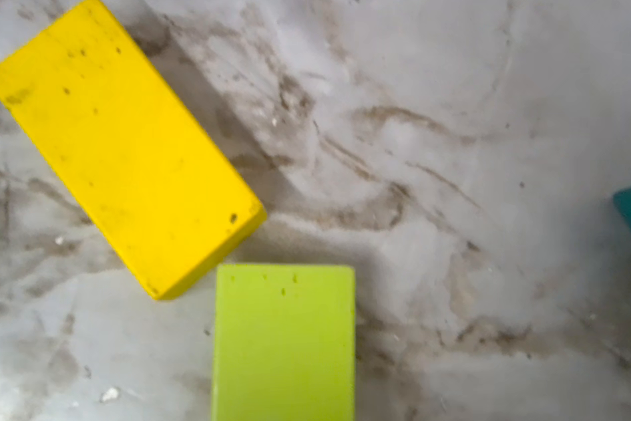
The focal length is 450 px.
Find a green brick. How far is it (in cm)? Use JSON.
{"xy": [282, 394], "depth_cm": 9.2}
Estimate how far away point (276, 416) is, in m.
0.09
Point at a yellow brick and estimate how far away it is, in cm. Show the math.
Location: (122, 145)
Edge pixels: (71, 193), (184, 106)
Size in the image = √((184 - 71)² + (193 - 106)²) = 143 px
Physical size ≈ 2.9 cm
Depth = focal length · physical size / size in the image = 450 · 2.9 / 143 = 9.1 cm
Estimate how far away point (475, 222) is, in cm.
11.5
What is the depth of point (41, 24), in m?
0.11
